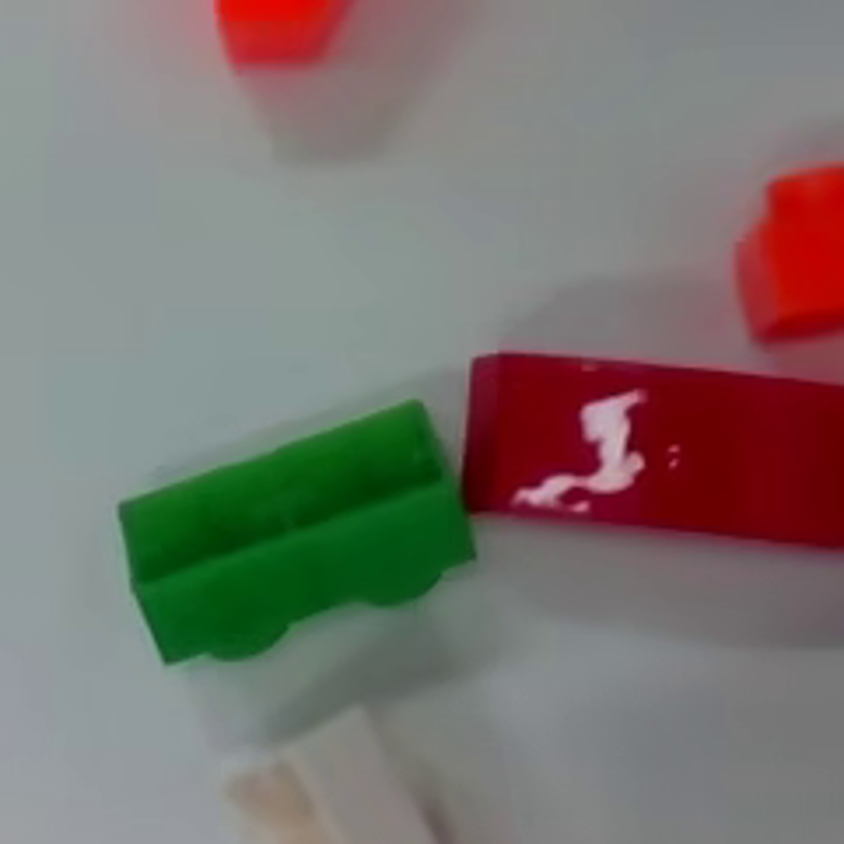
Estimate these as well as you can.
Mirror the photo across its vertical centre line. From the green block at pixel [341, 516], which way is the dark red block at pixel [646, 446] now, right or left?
left

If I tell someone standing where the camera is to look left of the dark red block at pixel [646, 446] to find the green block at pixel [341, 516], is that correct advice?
yes

